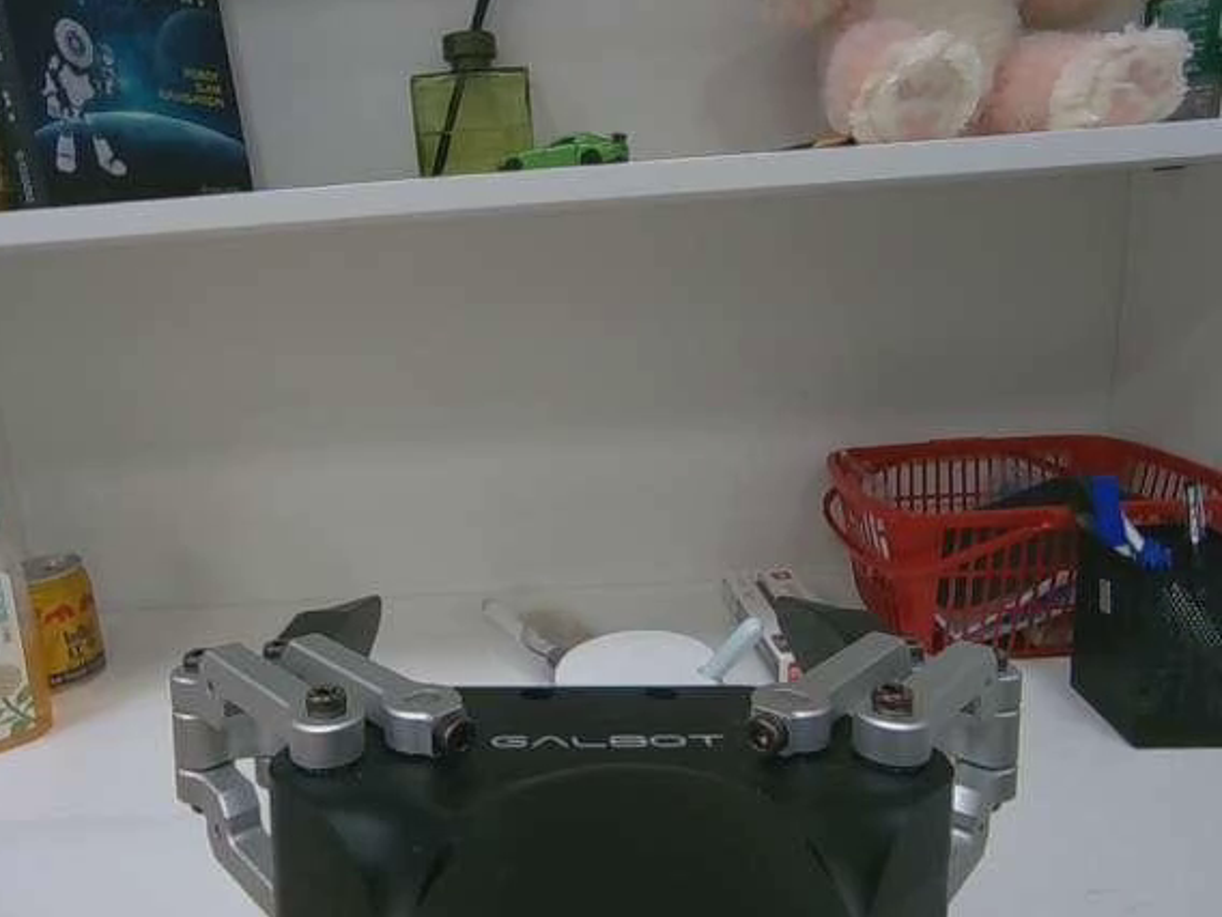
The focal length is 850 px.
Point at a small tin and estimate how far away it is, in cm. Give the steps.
Pixel: (57, 580)
Edges: (52, 556), (81, 680)
Span in the image = √((81 − 52)² + (680 − 556)²) = 127 px
Actual span ≈ 9.7 cm
Distance = focal length × actual span ÷ span in the image = 850 × 9.7 ÷ 127 = 64.9 cm
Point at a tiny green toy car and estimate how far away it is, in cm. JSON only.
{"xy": [579, 149], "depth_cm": 50.5}
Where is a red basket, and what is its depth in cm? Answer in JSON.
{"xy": [947, 569], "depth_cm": 56.0}
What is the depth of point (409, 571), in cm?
75.9
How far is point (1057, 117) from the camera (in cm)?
49.0
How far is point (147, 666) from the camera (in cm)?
66.8
